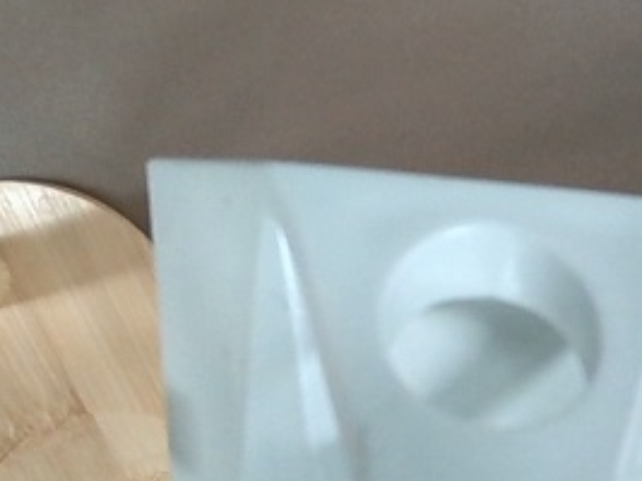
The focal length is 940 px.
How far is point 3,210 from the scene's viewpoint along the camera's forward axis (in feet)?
1.19

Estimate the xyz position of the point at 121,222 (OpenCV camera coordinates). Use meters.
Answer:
(-0.072, -0.005, 0.365)

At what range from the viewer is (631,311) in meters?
0.14

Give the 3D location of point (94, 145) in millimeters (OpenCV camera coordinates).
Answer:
(-81, -33, 371)

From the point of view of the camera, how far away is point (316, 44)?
37.0 centimetres

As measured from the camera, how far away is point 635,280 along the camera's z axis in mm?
145

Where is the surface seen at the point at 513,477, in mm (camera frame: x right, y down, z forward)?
(28, 34, 131)

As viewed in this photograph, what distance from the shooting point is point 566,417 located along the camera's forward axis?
0.14m

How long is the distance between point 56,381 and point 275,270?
24.9 centimetres

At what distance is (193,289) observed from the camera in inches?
6.09

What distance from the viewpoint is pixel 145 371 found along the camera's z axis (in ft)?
1.21

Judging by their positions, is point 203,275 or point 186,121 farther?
point 186,121

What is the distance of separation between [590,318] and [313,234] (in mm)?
44

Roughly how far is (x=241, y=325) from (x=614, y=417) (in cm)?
5.9

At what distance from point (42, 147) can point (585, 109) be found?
0.21 metres

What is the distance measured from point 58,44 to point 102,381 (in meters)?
0.12

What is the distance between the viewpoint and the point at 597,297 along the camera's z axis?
14.3 cm

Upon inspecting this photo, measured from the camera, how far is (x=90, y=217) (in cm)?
36.3

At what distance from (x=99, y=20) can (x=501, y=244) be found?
0.847 feet

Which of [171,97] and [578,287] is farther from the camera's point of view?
[171,97]

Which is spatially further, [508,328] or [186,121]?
[186,121]
